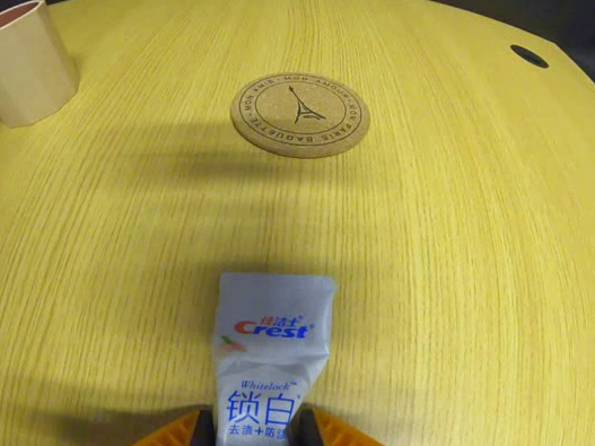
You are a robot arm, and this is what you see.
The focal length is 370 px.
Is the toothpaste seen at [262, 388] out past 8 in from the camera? No
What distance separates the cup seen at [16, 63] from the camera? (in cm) 17.4
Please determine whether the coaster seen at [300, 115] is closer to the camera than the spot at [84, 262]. No
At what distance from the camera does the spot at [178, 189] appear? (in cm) 19.7
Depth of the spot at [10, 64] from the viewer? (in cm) 17.1
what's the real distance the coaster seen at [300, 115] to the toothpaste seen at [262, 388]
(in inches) 7.6
